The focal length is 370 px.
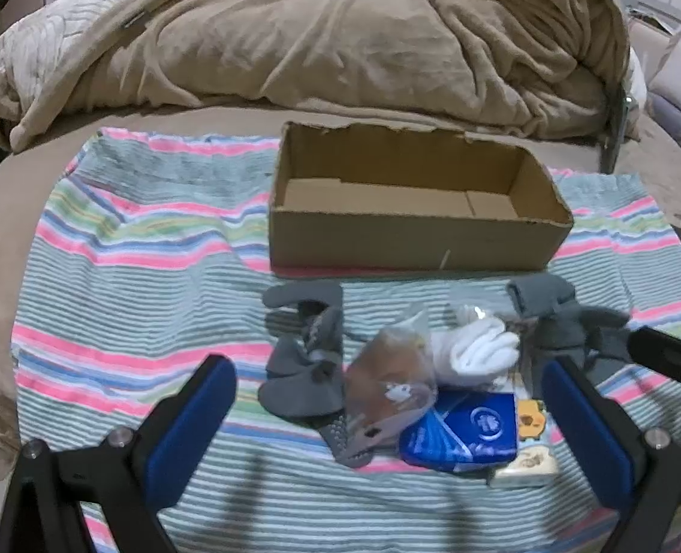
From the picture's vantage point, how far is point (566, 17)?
0.41 metres

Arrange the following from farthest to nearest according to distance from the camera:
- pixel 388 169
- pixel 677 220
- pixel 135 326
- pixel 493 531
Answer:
pixel 677 220
pixel 388 169
pixel 135 326
pixel 493 531

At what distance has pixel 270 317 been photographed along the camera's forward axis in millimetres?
261

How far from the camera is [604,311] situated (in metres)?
0.21

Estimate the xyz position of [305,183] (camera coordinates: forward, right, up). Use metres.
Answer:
(0.360, -0.036, 0.093)

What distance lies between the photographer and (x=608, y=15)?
0.40 meters

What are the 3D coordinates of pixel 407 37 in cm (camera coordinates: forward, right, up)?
(46.3, 9.1, 36.0)

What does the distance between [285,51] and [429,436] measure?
0.51 metres

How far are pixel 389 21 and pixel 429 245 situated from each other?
1.313 ft

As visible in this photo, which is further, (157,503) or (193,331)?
(193,331)

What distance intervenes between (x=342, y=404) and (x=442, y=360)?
62 millimetres

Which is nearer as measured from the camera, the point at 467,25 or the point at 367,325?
the point at 367,325

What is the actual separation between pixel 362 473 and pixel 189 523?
100 millimetres

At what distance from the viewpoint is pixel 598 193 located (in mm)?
433

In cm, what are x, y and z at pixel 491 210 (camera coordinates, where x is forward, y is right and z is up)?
(36.3, 16.0, 7.0)

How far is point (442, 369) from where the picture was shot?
0.632ft

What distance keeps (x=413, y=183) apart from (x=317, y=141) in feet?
0.36

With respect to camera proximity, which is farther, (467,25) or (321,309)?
(467,25)

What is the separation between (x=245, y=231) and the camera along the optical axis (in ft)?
1.06

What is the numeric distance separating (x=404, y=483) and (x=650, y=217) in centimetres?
50.7

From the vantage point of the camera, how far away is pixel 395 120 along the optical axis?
0.53 m

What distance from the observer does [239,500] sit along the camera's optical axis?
158 millimetres

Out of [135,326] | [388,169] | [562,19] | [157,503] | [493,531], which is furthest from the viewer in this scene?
[562,19]
